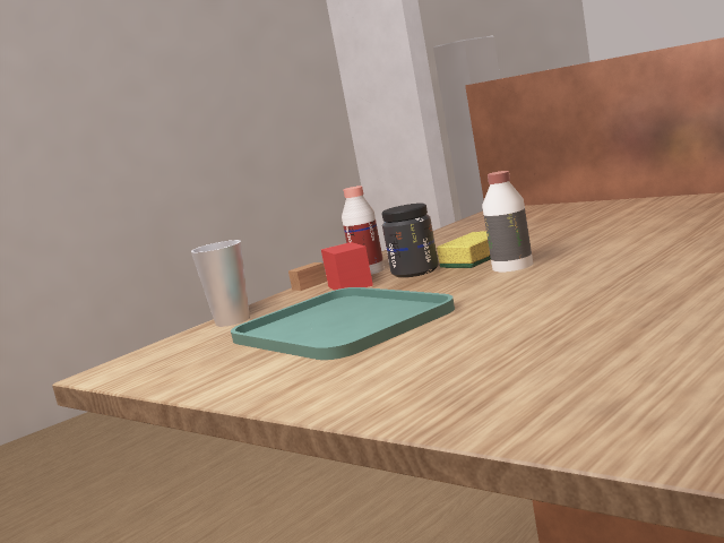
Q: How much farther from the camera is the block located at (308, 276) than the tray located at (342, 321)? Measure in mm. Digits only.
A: 252
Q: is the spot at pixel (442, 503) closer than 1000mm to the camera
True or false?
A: False
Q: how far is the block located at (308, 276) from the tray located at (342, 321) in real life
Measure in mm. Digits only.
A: 264
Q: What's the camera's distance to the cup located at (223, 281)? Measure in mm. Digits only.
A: 1167
